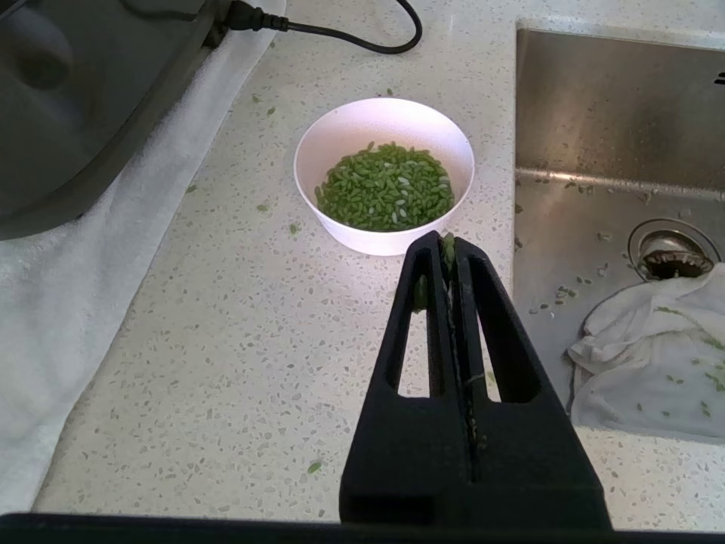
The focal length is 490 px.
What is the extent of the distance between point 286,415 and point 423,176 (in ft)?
0.655

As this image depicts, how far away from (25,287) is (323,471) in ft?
0.811

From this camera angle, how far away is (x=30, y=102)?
0.811 feet

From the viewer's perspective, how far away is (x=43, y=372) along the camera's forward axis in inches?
12.98

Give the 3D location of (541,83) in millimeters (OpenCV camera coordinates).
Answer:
(200, -210, 529)

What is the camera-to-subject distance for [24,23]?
23.8 cm

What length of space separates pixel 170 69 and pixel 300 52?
16.8 centimetres

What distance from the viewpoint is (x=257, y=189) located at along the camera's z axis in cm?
40.0

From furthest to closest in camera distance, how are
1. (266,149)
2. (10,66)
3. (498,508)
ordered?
(266,149), (10,66), (498,508)

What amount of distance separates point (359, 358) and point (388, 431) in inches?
9.87

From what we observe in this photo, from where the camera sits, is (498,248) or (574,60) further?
(574,60)

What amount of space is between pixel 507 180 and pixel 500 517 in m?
0.363

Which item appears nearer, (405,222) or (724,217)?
(405,222)

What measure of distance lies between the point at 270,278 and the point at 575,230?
0.412 m

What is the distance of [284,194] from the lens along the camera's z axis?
0.396 m

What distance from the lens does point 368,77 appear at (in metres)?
0.458

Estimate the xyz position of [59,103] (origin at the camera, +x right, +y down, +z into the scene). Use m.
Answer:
(-0.154, -0.086, 0.262)

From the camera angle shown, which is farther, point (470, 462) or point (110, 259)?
point (110, 259)

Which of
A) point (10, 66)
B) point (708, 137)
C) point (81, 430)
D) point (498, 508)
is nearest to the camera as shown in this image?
point (498, 508)

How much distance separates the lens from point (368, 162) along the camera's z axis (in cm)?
37.9

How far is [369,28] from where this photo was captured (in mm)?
491

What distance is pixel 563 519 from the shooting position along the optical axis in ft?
0.194

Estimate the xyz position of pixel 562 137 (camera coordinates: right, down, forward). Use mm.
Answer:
(246, -166, 581)
